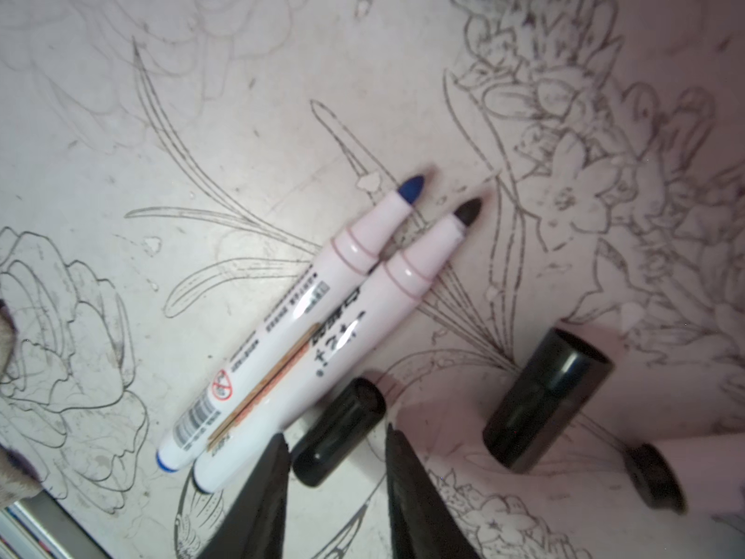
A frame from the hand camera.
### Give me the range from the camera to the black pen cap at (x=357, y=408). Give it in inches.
3.5 inches

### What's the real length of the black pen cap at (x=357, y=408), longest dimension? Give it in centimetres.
3.6 centimetres

